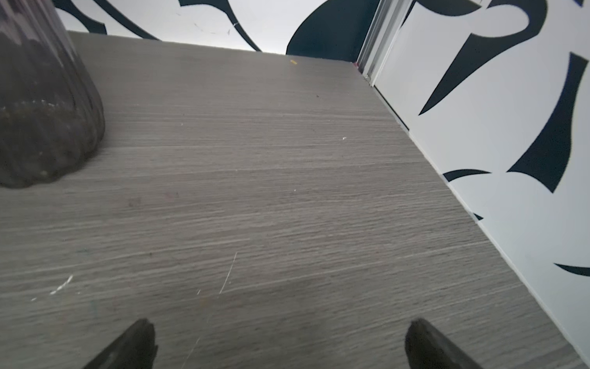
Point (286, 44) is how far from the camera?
17.3 in
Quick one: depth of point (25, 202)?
6.6 in
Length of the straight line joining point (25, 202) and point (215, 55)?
10.7 in
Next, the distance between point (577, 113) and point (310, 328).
11.7 in
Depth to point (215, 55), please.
14.2 in
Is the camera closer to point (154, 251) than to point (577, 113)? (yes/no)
yes
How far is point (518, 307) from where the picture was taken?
8.5 in
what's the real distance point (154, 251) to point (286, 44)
15.1 in
